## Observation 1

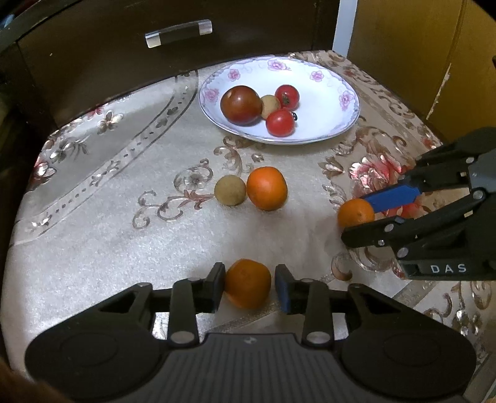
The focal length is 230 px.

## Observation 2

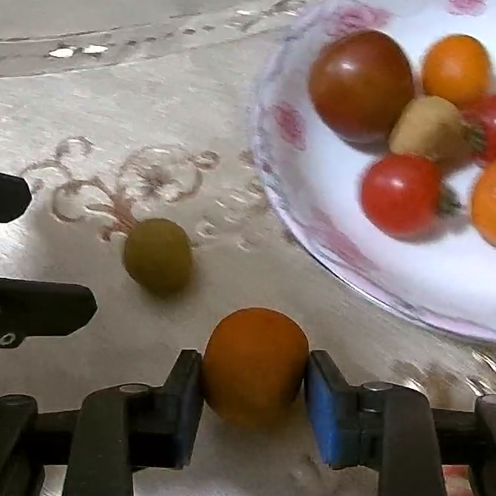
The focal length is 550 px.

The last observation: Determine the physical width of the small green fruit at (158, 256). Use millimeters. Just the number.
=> 25
